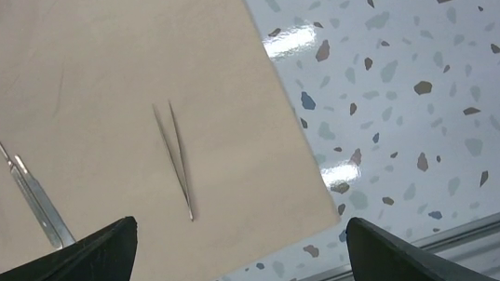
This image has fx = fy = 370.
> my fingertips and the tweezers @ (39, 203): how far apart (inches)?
Roughly 13.5 in.
